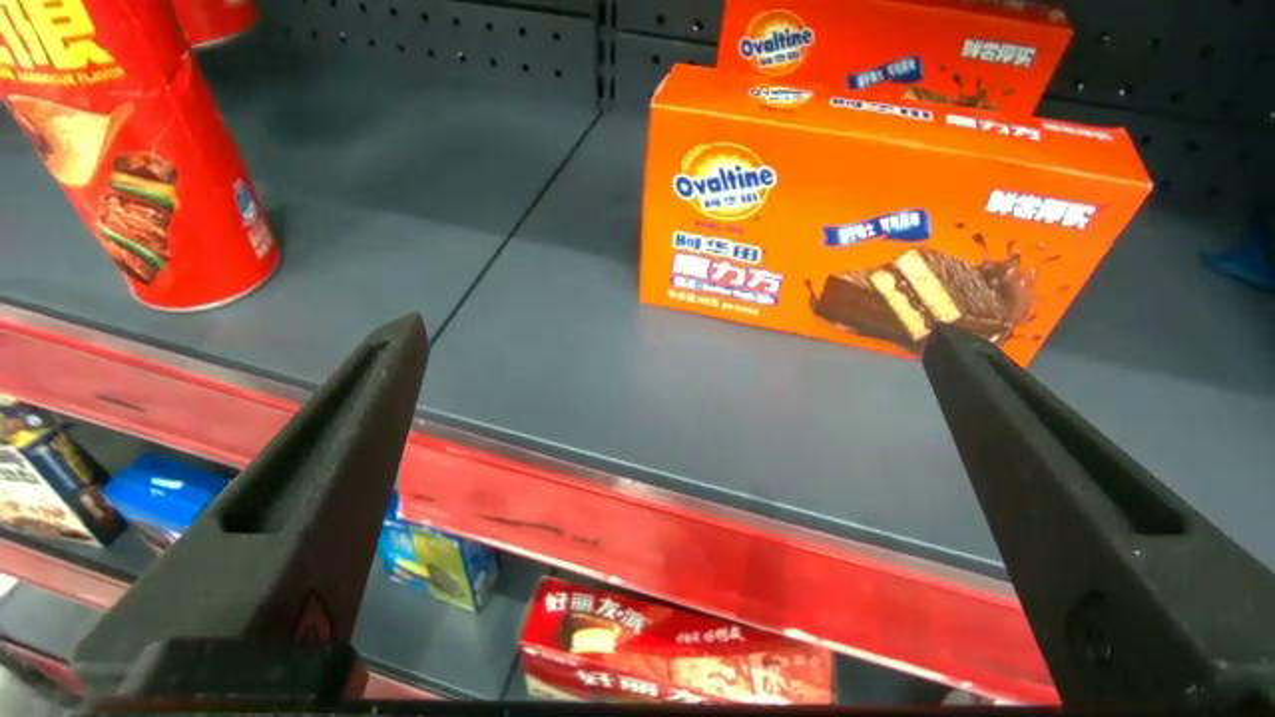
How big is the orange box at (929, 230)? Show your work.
Actual size ≈ 17.3 cm
Edges: (646, 188), (1103, 256)
Size in pixels = √((1103 - 646)² + (256 - 188)²) = 462 px
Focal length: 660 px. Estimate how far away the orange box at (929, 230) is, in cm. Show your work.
Distance = focal length · actual size / size in pixels = 660 · 17.3 / 462 = 24.7 cm
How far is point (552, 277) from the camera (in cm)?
32.5
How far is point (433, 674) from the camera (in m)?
0.580
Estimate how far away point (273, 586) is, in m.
0.070
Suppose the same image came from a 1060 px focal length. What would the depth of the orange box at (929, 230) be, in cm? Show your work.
Distance = focal length · actual size / size in pixels = 1060 · 17.3 / 462 = 39.7 cm
